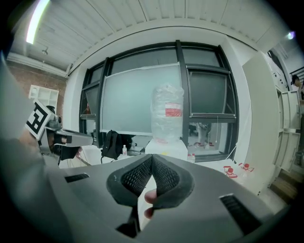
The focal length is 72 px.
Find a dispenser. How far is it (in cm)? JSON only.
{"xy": [166, 148], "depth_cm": 47.8}
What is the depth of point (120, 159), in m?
1.03
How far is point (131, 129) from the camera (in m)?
1.26
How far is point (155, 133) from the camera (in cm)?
54.6
